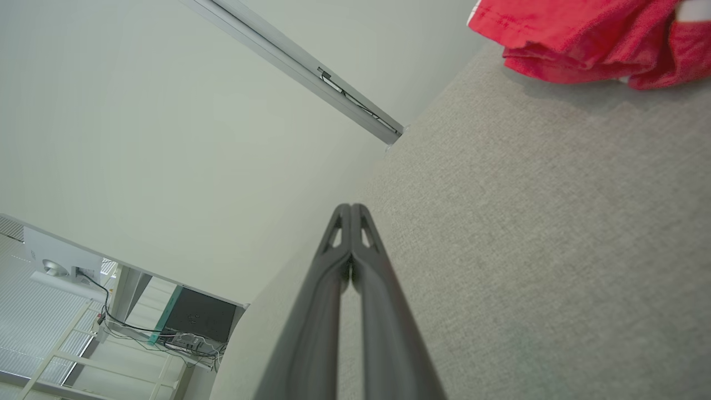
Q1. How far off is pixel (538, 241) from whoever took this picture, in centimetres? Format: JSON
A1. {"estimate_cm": 16.2}

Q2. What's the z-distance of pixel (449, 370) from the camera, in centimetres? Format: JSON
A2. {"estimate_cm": 17.0}

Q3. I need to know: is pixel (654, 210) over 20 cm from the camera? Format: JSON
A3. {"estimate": false}

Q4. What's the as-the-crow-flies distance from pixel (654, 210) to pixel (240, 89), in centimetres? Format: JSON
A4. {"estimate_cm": 71.8}

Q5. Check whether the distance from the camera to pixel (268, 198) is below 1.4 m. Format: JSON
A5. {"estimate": true}

